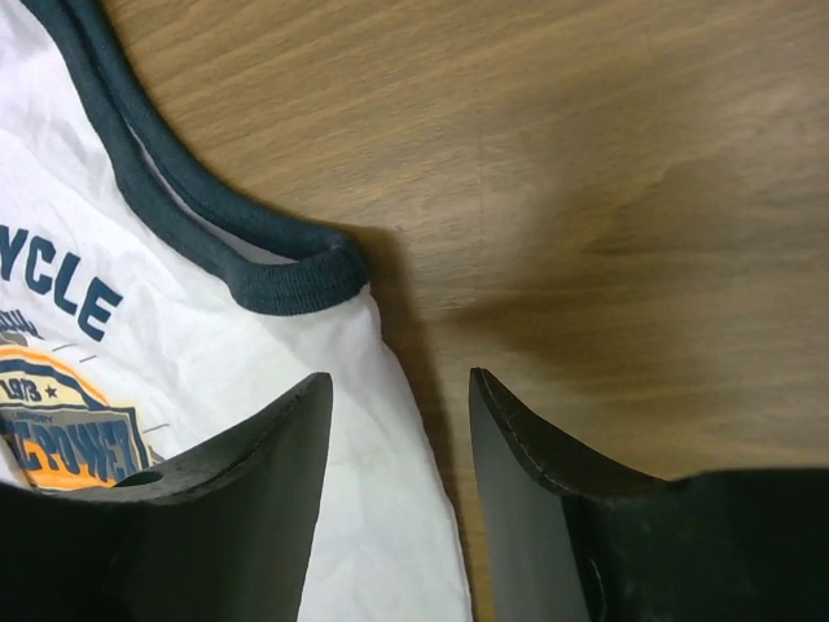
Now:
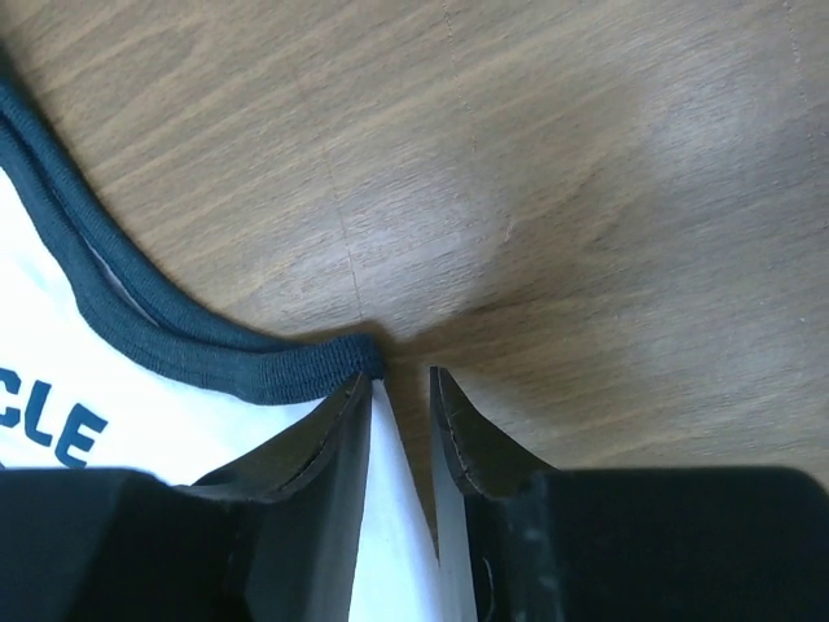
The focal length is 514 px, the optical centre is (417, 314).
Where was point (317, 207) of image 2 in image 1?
[455, 124]
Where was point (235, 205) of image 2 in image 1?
[365, 111]
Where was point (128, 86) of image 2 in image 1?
out of view
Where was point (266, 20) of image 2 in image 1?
out of view
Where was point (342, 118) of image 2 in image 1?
[502, 28]
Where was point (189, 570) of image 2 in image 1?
on the gripper
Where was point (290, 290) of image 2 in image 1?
[407, 209]
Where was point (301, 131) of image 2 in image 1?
[453, 38]
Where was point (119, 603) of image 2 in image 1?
on the gripper
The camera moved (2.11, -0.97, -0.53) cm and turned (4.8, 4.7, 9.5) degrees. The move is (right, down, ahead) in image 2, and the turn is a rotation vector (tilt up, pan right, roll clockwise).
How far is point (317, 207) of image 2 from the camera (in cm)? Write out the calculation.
In image 1: (455, 124)
Lens distortion: small
Corrected for the turn = (455, 124) rotated by (-4.8, -4.7, -9.5) degrees = (385, 171)
Parallax in x = 385 - 317 = 68 px
Pixels from centre = 385 - 417 = -32 px
Depth = (focal length × move right - pixels from centre × move ahead) / parallax = (514 × 2.11 - (-32) × (-0.53)) / 68 = (1084.54 - 16.96) / 68 = 1067.58 / 68 = 15.7 cm
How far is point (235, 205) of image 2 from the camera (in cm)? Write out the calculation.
In image 1: (365, 111)
Lens distortion: small
Corrected for the turn = (365, 111) rotated by (-4.8, -4.7, -9.5) degrees = (295, 171)
Parallax in x = 295 - 235 = 60 px
Pixels from centre = 295 - 417 = -122 px
Depth = (focal length × move right - pixels from centre × move ahead) / parallax = (514 × 2.11 - (-122) × (-0.53)) / 60 = (1084.54 - 64.66) / 60 = 1019.88 / 60 = 17.0 cm
